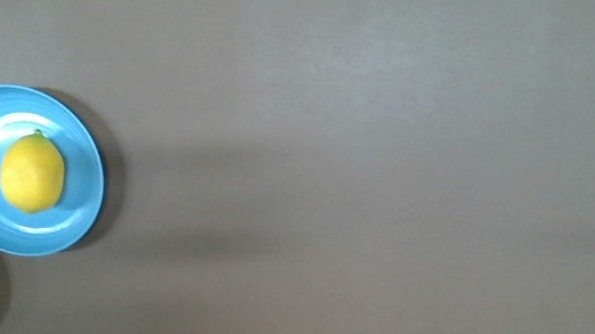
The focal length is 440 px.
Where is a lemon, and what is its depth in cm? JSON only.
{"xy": [31, 173], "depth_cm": 46.4}
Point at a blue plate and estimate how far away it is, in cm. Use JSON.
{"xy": [81, 184], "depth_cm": 51.7}
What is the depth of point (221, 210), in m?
0.529
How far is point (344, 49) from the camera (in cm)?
47.8
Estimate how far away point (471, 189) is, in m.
0.512
